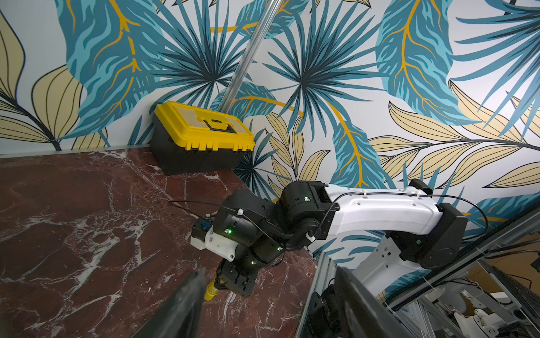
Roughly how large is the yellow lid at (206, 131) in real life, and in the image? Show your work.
Actual size ≈ 35.5 cm
Endpoints: (160, 121), (254, 143)
Size in pixels = √((254 − 160)² + (143 − 121)²) = 97 px
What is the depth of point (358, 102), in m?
0.661
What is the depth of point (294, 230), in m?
0.271
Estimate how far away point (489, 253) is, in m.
0.553
